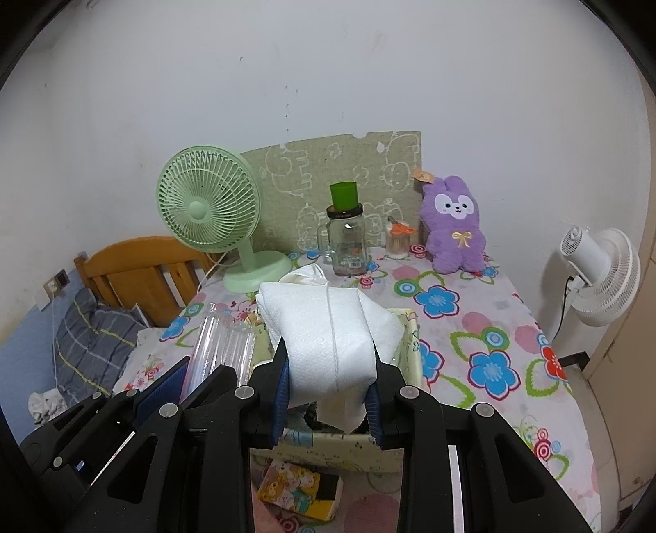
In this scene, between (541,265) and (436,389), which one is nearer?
(436,389)

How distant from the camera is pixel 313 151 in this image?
522mm

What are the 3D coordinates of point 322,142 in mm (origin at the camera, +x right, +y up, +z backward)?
(-8, 311, -507)

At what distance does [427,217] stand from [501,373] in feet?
1.129

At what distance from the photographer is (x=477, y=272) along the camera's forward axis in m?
0.456

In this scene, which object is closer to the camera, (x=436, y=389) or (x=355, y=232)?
(x=436, y=389)

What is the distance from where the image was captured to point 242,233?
17.41 inches

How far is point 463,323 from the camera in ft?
1.151

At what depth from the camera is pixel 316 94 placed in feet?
1.461

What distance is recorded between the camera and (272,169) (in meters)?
0.554

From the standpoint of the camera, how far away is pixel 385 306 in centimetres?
41.9

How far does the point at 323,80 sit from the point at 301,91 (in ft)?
0.179

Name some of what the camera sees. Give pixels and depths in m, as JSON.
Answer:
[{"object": "white tissue pack", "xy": [328, 329], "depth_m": 0.099}, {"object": "box", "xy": [410, 329], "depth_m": 0.242}]

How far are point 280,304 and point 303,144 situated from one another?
51.4cm

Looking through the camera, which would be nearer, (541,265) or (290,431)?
(290,431)

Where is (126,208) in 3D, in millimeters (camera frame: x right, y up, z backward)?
(-686, 250, -638)

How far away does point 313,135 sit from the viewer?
50.1 centimetres

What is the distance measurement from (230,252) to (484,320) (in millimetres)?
642
